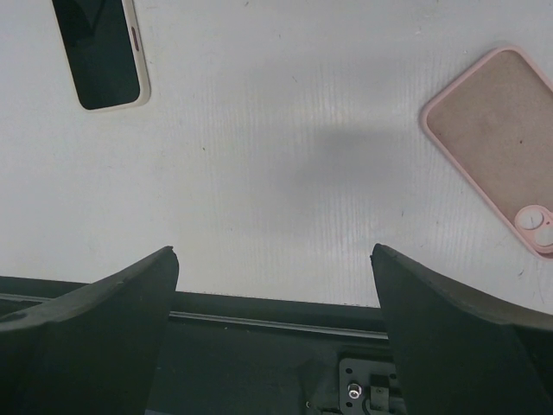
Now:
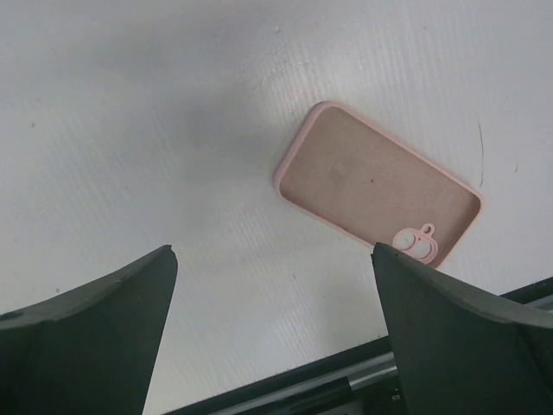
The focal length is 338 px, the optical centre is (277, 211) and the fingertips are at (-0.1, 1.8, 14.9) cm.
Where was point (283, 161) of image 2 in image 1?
[439, 94]
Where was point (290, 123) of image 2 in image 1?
[460, 59]
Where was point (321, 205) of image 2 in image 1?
[459, 149]
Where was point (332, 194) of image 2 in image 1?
[474, 142]
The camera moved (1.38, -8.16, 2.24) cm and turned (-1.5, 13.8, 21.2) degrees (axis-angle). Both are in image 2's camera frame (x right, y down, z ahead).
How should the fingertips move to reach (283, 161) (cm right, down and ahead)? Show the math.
Match in image 1: (439, 94)
Lens distortion: small
Without the rotation = (439, 94) rotated by (1.5, -13.8, -21.2) degrees = (300, 58)
Shift in y = 58 − 161 = -103 px
Pixels from centre = 58 − 211 = -153 px
Depth = (focal length × move down − pixels from centre × move ahead) / shift = (338 × (-8.16) − (-153) × 2.24) / (-103) = (-2758.08 − (-342.72)) / (-103) = -2415.36 / (-103) = 23.5 cm
Right of the camera = (x − centre x) × depth / focal length = (283 − 277) × 23.5 / 338 = 0.4 cm
Down from the camera = (y − centre y) × depth / focal length = (161 − 211) × 23.5 / 338 = -3.5 cm
Offset = (right, down, depth) − fingertips = (0.4, -3.5, 23.5) − (-0.1, 1.8, 14.9) = (0.5, -5.3, 8.6) cm
Between the fingers? no
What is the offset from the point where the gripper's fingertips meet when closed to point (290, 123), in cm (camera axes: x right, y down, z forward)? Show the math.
Match in image 1: (460, 59)
Lens distortion: small
Without the rotation = (460, 59) rotated by (1.5, -13.8, -21.2) degrees = (306, 22)
Shift in y = 22 − 123 = -101 px
Pixels from centre = 22 − 211 = -189 px
Depth = (focal length × move down − pixels from centre × move ahead) / shift = (338 × (-8.16) − (-189) × 2.24) / (-101) = (-2758.08 − (-423.36)) / (-101) = -2334.72 / (-101) = 23.1 cm
Right of the camera = (x − centre x) × depth / focal length = (290 − 277) × 23.1 / 338 = 0.9 cm
Down from the camera = (y − centre y) × depth / focal length = (123 − 211) × 23.1 / 338 = -6.0 cm
Offset = (right, down, depth) − fingertips = (0.9, -6.0, 23.1) − (-0.1, 1.8, 14.9) = (1.0, -7.8, 8.2) cm
Between the fingers? no
